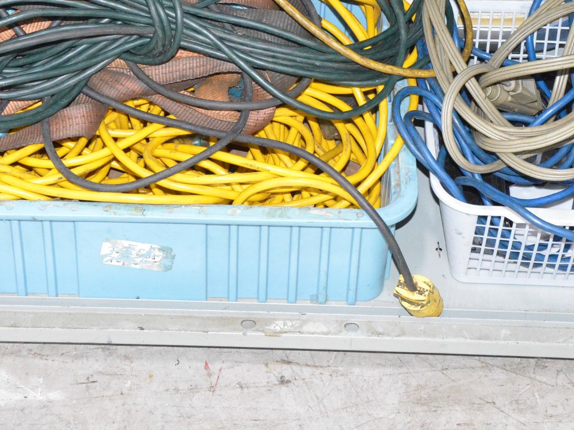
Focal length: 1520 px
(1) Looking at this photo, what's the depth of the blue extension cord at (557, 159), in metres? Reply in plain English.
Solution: 1.66 m from the camera.
